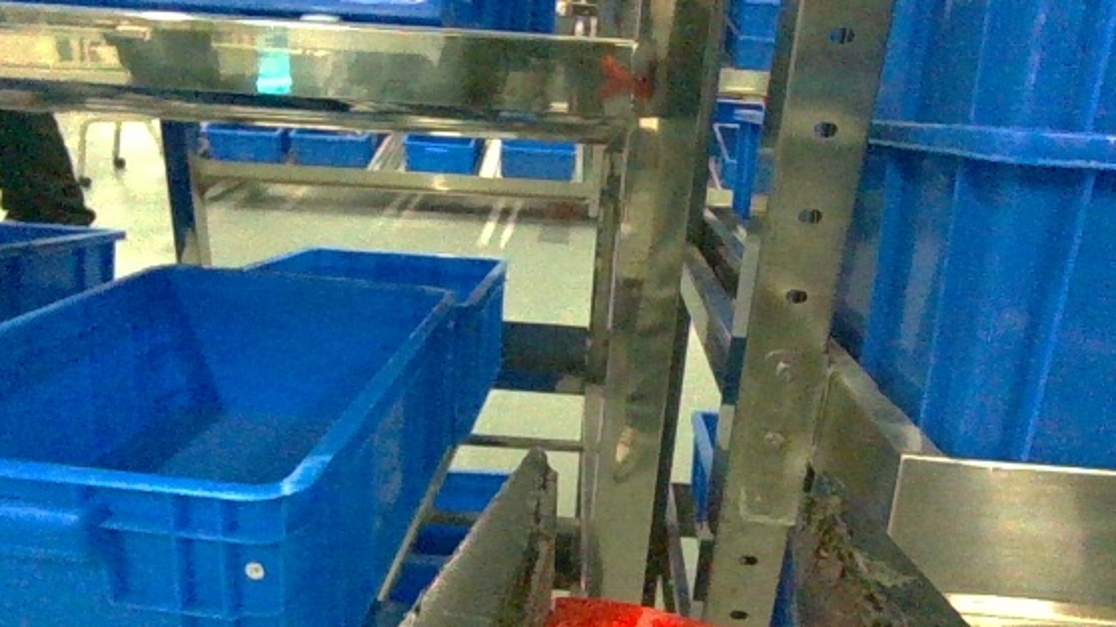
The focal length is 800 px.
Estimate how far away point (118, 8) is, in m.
0.474
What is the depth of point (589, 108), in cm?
43.1
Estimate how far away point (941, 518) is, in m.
0.383
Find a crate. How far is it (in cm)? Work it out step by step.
Pixel: (1013, 304)
Edge pixels: (1008, 459), (1028, 132)
Size in pixels = √((1028 − 1008)² + (459 − 132)²) = 328 px
Physical size ≈ 15.6 cm
Distance = focal length × physical size / size in pixels = 800 × 15.6 / 328 = 38.0 cm
